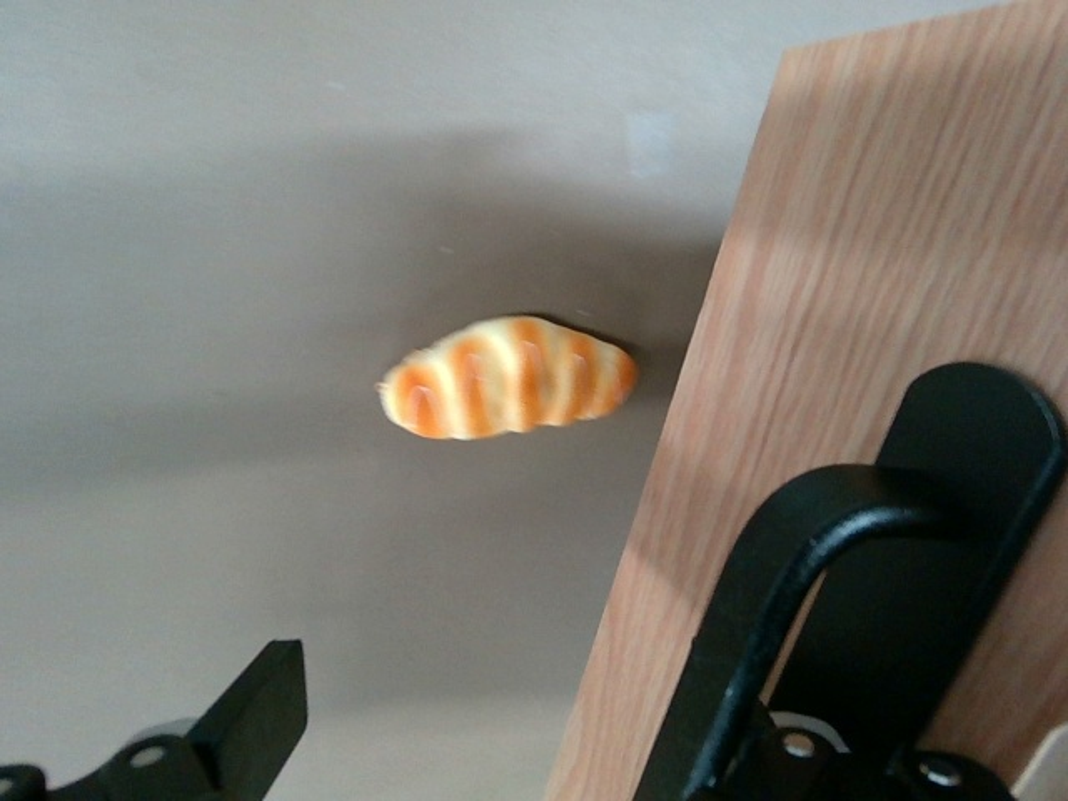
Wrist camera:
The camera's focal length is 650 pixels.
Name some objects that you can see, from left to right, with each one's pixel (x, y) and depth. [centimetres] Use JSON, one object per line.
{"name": "toy bread loaf", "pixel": [498, 376], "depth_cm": 32.3}
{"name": "light brown wooden board", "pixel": [901, 207], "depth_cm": 12.4}

